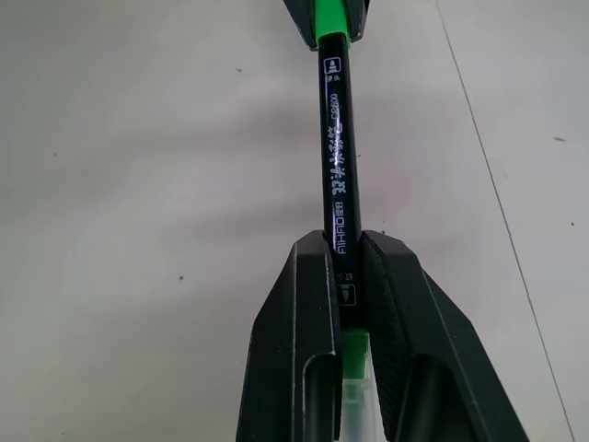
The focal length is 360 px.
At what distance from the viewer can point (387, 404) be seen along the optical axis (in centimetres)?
6.9

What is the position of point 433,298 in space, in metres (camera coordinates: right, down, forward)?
(0.026, 0.014, 0.066)

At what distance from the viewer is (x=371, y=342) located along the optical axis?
0.079 metres

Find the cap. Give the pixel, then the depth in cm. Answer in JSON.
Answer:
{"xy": [334, 17], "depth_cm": 10.6}

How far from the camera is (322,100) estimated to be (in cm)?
10.1

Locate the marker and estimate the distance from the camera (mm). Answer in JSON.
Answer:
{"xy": [340, 184], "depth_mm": 94}

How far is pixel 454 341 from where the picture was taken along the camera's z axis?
0.198 feet

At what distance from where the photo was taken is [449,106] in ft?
0.827

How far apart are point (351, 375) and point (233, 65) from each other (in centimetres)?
19.3

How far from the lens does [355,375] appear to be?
3.35 inches

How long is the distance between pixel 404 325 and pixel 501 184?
215 mm

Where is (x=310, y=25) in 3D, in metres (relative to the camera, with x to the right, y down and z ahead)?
(0.006, -0.059, 0.109)

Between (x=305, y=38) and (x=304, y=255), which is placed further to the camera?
(x=305, y=38)

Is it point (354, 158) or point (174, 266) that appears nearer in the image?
point (354, 158)

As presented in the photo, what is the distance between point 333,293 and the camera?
0.068m

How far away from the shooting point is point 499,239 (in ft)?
0.760
